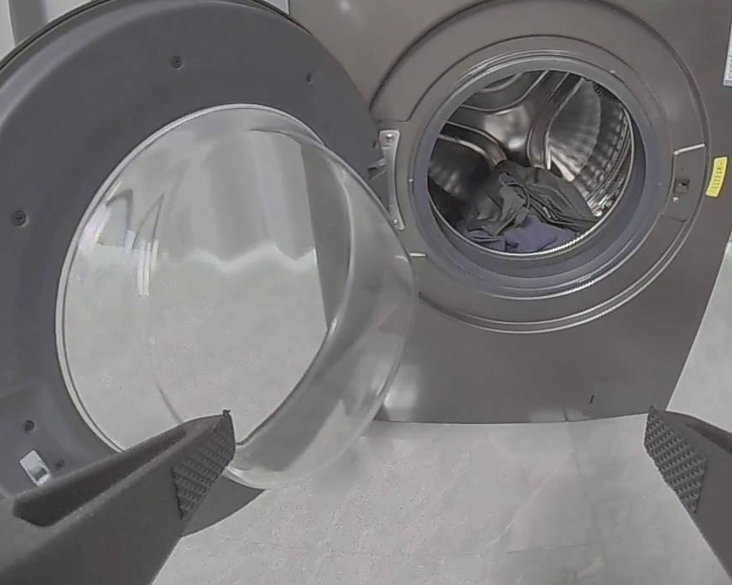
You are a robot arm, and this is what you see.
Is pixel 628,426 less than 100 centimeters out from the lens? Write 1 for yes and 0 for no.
1
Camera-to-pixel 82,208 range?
22.9 centimeters
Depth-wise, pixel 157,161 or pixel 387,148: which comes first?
Pixel 157,161
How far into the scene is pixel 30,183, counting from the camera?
19.9 centimeters
